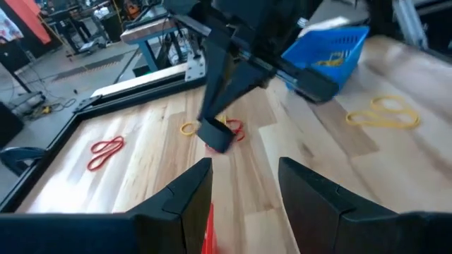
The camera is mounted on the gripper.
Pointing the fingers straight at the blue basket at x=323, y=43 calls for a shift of 7 inches right and 2 inches up.
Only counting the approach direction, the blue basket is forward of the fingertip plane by 16 inches.
